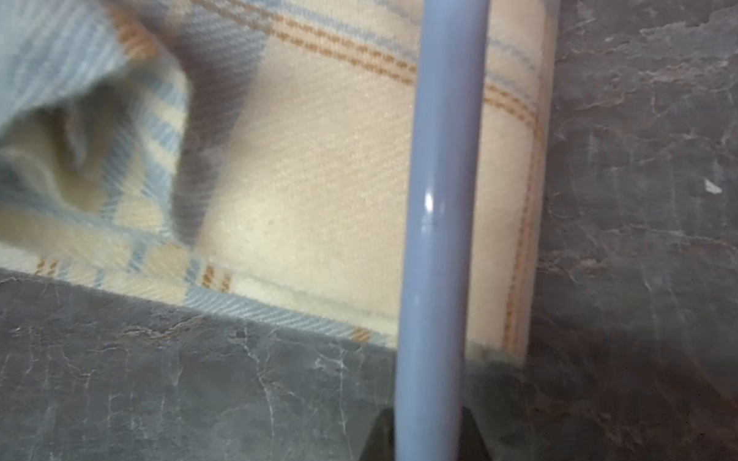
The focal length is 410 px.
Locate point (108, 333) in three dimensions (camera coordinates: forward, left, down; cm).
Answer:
(19.1, 10.7, 3.9)

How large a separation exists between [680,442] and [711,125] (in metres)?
0.115

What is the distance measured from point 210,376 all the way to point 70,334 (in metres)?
0.069

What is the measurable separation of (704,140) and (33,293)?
11.61 inches

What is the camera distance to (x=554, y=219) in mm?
157

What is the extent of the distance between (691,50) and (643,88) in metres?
0.029

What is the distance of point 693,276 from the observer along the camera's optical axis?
0.139m

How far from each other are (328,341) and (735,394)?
0.143m

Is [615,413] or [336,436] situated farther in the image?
[336,436]

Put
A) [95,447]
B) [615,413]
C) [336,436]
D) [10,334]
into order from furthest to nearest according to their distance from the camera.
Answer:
[10,334] → [95,447] → [336,436] → [615,413]

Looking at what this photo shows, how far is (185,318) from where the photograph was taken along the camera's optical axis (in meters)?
0.184

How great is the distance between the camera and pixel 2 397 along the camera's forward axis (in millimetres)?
195

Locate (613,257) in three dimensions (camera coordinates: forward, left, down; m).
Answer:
(0.148, -0.094, 0.010)

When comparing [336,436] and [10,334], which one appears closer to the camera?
[336,436]

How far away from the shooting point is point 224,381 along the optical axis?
172mm

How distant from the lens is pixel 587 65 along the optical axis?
17.1 centimetres

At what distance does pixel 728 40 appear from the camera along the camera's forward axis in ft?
0.521

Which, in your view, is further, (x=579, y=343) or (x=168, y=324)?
(x=168, y=324)

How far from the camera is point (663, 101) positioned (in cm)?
15.9

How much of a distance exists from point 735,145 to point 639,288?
0.071 meters

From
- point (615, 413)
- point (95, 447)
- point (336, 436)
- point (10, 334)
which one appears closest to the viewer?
point (615, 413)

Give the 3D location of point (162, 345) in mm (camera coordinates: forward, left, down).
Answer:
(183, 82, 43)

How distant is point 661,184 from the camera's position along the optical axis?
150 mm
